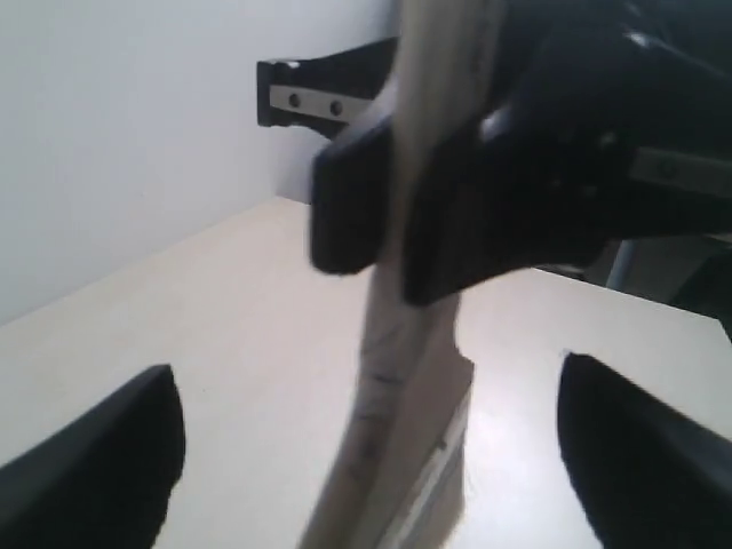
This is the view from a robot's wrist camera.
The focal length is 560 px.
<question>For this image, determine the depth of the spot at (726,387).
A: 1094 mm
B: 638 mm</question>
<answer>B</answer>
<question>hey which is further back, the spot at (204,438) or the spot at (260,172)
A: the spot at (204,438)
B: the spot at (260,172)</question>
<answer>B</answer>
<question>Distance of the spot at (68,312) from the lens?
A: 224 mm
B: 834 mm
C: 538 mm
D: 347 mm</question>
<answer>C</answer>
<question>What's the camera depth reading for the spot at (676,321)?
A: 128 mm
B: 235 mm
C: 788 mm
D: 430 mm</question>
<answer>C</answer>
